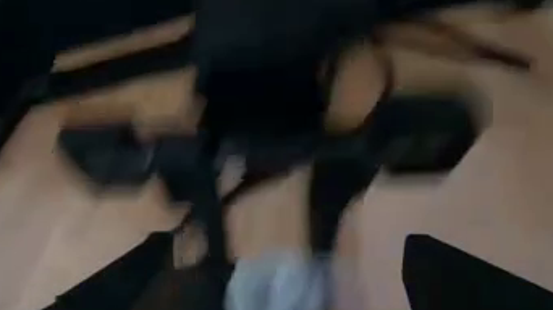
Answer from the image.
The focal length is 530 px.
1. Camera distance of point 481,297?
7.9 centimeters
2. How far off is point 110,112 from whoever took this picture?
68.2 centimeters
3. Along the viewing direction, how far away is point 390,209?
42.6 centimeters
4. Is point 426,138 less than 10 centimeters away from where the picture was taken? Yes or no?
no
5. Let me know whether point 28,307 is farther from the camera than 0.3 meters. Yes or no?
yes
